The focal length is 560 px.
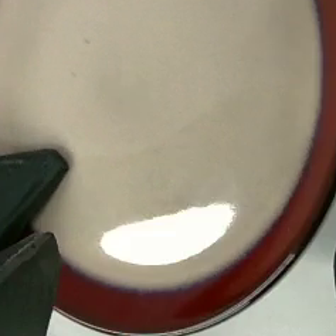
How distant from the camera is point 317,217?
0.17m

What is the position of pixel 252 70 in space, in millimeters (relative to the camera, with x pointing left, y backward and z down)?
(-29, -187, -33)

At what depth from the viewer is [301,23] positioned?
17.2cm

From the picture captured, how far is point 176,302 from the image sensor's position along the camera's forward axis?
0.679 feet

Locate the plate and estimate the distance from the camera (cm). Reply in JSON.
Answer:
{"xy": [156, 70], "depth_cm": 21.6}

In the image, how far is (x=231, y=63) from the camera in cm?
19.3

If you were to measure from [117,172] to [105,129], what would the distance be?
0.74 inches

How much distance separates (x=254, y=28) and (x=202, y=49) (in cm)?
2.3

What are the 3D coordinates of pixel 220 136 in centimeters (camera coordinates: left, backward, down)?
(-1.9, -20.0, -1.1)

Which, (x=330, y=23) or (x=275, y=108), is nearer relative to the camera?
(x=330, y=23)

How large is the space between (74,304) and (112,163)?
0.199 feet

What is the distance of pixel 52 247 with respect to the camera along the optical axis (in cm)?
14.6

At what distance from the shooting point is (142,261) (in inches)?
8.77

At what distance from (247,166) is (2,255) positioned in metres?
0.10

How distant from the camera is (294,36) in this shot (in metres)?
0.17

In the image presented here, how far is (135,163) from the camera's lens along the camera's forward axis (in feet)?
0.75

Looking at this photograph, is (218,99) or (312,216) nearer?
(312,216)

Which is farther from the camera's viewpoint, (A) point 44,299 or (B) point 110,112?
(B) point 110,112
